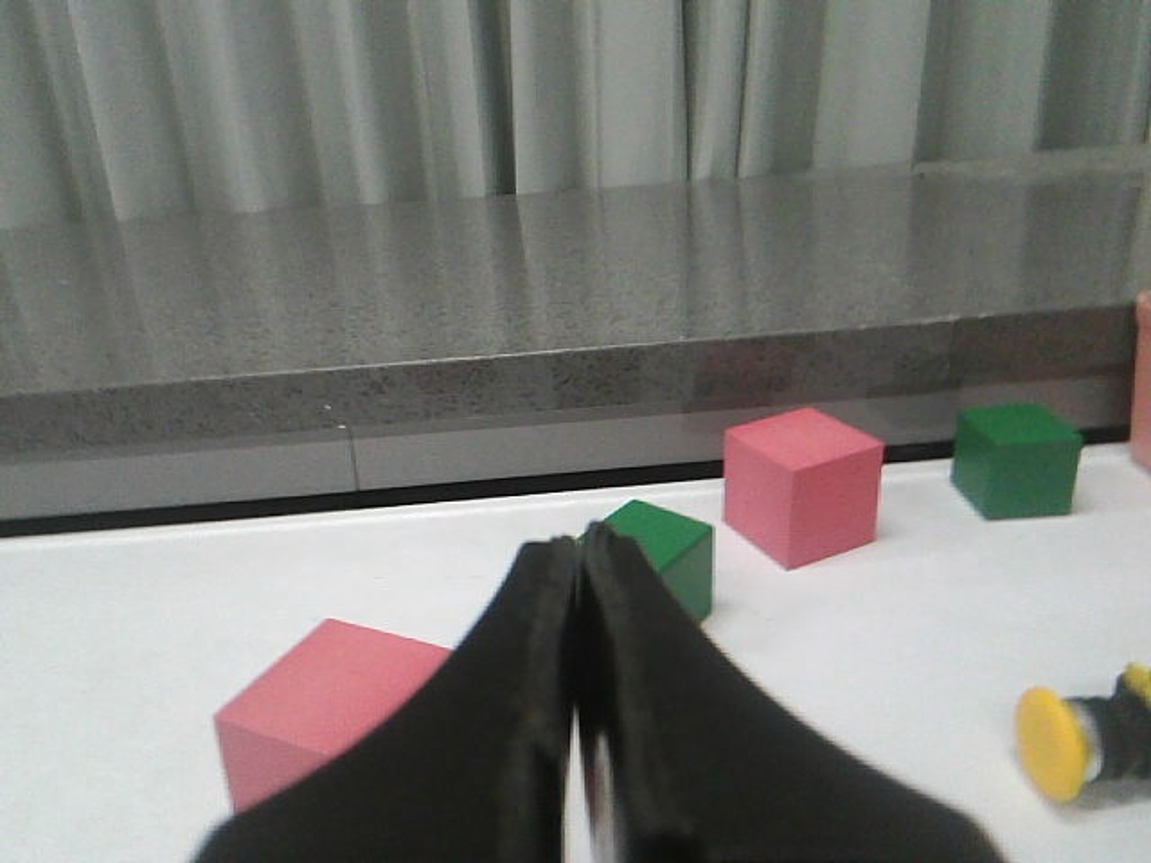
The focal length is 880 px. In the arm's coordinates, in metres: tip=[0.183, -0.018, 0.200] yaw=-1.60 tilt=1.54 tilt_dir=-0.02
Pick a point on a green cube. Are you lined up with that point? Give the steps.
Green cube: at (669, 552)
Spot straight below the gripper: below the image
Offset right in the image ~ 0.046 m
Offset up in the image ~ 0.245 m
Image right, in the arm's axes = (cos(yaw), sin(yaw)) = (cos(-1.60), sin(-1.60)) = (-0.029, -1.000)
Image up, in the arm's axes = (-sin(yaw), cos(yaw)) = (1.000, -0.029)
Move = offset right * image right + offset up * image up = 0.046 * (-0.029, -1.000) + 0.245 * (1.000, -0.029) = (0.244, -0.053) m
Target = tip + move = (0.183, -0.018) + (0.244, -0.053) = (0.427, -0.071) m
Length of the move = sqrt(0.244**2 + (-0.053)**2) = 0.250 m
Lined up (within 0.02 m)? 0.250 >= 0.02, so no
